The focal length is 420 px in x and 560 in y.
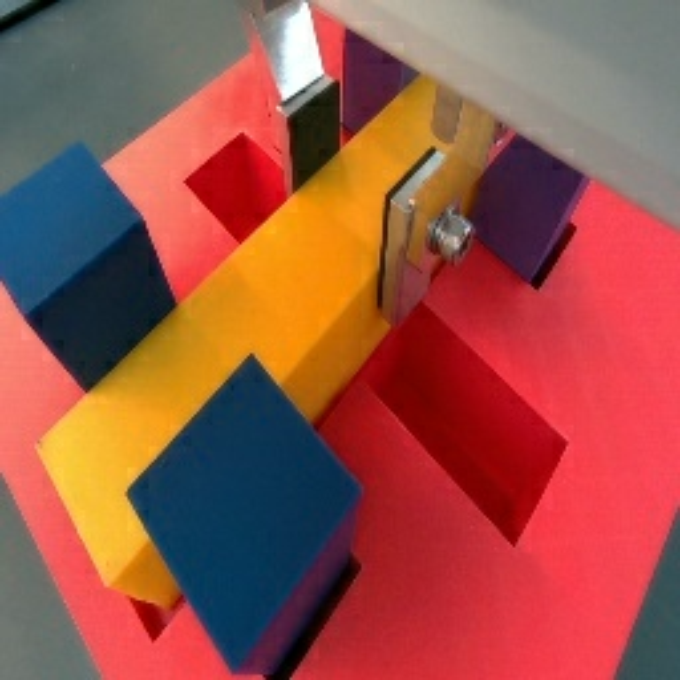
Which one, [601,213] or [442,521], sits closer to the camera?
[442,521]

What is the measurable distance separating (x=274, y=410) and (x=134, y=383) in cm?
4.7

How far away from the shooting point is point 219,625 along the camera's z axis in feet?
0.219

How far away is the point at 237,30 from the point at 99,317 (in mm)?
277

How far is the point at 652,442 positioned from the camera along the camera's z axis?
13.6 centimetres

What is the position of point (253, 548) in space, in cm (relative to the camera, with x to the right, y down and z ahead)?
(-1.4, 2.7, 7.2)

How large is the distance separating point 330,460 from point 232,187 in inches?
6.11

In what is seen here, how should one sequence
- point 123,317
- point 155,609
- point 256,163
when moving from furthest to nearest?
point 256,163 → point 155,609 → point 123,317

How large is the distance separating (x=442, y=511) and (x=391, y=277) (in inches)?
2.19

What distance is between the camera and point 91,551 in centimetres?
9.0

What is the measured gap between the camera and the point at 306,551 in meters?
0.072

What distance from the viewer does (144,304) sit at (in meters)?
0.108

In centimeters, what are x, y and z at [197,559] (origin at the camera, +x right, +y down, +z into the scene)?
(-2.3, 2.8, 7.1)

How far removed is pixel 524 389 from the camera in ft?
0.469

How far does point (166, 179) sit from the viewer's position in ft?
0.590

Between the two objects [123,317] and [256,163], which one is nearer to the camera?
[123,317]

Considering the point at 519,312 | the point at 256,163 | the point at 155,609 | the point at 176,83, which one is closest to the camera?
the point at 155,609

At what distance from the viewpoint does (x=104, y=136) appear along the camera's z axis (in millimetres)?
267

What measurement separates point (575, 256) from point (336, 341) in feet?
0.357

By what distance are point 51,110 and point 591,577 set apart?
1.147 ft

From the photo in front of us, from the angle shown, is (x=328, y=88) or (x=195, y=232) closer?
(x=328, y=88)

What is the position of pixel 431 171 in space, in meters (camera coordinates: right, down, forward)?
(0.027, -0.034, 0.111)

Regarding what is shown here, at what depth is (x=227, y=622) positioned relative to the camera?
67 millimetres
